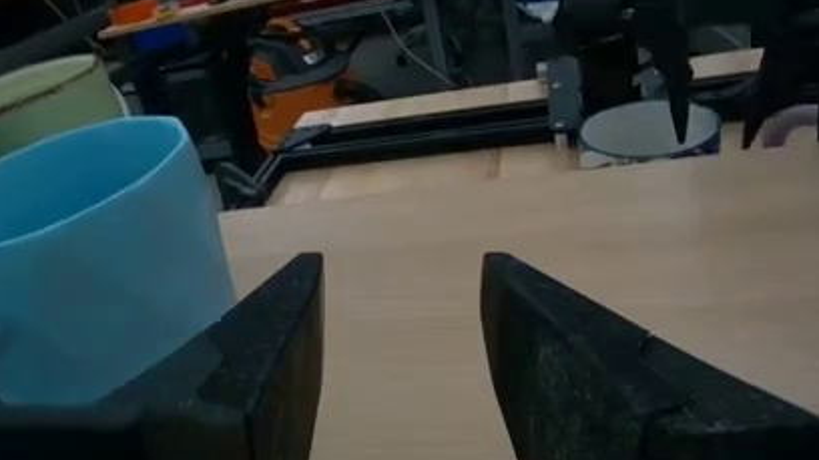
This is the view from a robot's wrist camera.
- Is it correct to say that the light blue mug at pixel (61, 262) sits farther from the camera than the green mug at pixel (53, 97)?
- No
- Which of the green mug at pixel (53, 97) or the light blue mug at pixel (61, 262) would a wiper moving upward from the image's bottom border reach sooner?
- The light blue mug
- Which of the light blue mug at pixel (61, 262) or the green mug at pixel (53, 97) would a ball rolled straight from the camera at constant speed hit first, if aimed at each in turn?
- The light blue mug
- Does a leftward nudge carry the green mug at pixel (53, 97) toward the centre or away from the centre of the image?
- Away from the centre
